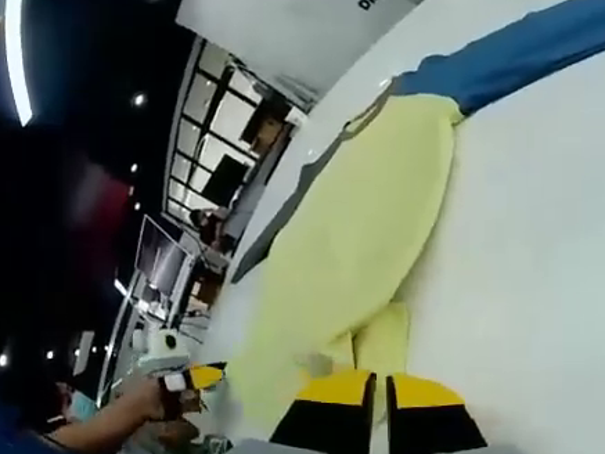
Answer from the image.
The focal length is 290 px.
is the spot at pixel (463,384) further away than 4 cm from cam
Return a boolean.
True
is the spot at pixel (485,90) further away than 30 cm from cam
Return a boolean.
False
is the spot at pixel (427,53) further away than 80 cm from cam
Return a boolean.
False
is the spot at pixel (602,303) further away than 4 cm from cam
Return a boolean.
True
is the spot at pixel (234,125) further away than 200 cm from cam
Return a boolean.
True
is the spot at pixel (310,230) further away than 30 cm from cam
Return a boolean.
True
